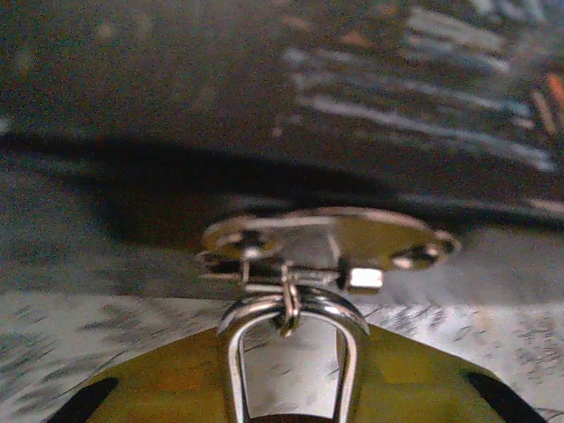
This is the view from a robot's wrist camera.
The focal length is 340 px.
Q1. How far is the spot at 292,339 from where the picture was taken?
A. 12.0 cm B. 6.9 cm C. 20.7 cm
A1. A. 12.0 cm

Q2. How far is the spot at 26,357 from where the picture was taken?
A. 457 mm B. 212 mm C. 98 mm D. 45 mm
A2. C. 98 mm

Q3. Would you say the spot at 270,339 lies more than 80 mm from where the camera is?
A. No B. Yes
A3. B. Yes

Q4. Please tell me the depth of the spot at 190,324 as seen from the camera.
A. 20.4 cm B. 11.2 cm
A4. B. 11.2 cm

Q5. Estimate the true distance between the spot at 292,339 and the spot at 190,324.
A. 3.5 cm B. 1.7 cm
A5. A. 3.5 cm

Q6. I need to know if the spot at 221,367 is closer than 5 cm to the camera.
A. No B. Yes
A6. A. No

